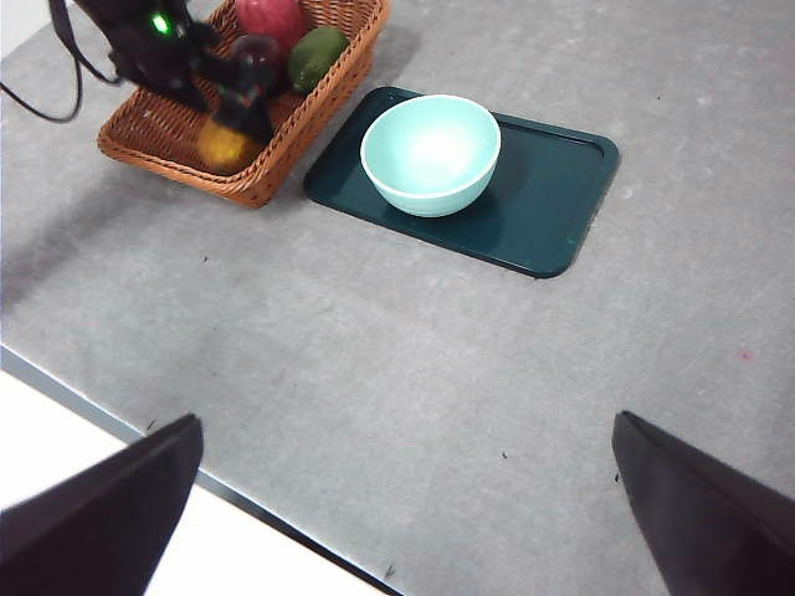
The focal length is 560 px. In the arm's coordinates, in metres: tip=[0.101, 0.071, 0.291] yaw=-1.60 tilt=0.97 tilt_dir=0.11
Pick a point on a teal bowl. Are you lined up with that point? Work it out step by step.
Teal bowl: pixel (431, 148)
Spot straight below the gripper: (492, 588)
Gap right in the picture ~ -0.028 m
Gap up in the picture ~ 0.363 m
Picture right, in the arm's axes = (cos(yaw), sin(yaw)) = (cos(-1.60), sin(-1.60)) = (-0.029, -1.000)
Picture up, in the arm's axes = (-sin(yaw), cos(yaw)) = (1.000, -0.029)
Move = gap right * picture right + gap up * picture up = -0.028 * (-0.029, -1.000) + 0.363 * (1.000, -0.029) = (0.364, 0.017) m
Target = tip + move = (0.101, 0.071) + (0.364, 0.017) = (0.465, 0.088) m
Distance to move = sqrt(0.364**2 + 0.017**2) = 0.364 m
Lined up (within 0.02 m)? 0.364 >= 0.02, so no
